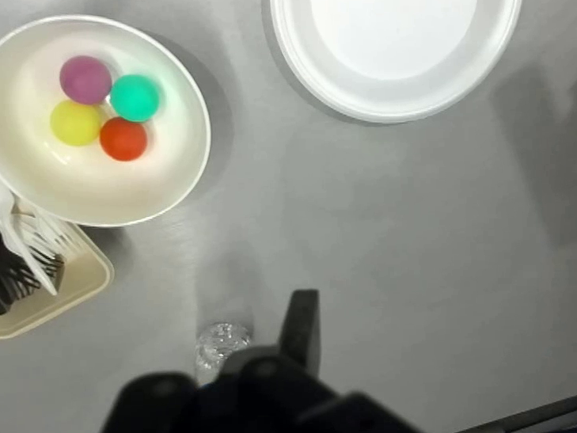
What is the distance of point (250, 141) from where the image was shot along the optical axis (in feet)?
1.881

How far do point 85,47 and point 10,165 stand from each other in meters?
0.115

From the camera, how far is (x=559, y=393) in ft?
2.582

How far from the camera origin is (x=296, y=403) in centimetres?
10.4

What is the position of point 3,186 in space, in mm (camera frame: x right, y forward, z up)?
(-256, 565, 27)

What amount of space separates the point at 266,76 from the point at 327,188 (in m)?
0.131

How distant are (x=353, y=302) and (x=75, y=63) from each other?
1.242 feet

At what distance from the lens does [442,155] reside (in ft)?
1.956

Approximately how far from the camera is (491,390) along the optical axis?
2.523ft

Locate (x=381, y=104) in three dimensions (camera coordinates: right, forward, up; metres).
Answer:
(0.088, 0.549, 0.107)

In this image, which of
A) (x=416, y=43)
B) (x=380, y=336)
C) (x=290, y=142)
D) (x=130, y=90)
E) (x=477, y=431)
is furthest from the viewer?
(x=477, y=431)

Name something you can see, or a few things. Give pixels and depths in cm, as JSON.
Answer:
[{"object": "orange-red ball", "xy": [123, 138], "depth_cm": 52.1}, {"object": "green ball", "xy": [134, 98], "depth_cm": 50.3}, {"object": "small pink-magenta ball", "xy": [85, 79], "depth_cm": 49.7}, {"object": "yellow ball", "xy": [76, 123], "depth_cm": 51.6}, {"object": "white bowl", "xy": [168, 177], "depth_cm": 54.1}, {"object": "white plate", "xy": [399, 12], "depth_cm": 52.4}]

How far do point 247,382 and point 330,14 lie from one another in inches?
18.18

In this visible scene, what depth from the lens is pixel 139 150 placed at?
529 millimetres

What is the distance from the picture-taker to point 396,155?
593mm

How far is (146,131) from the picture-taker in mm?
546

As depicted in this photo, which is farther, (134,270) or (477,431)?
(477,431)

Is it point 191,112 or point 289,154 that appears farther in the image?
point 289,154
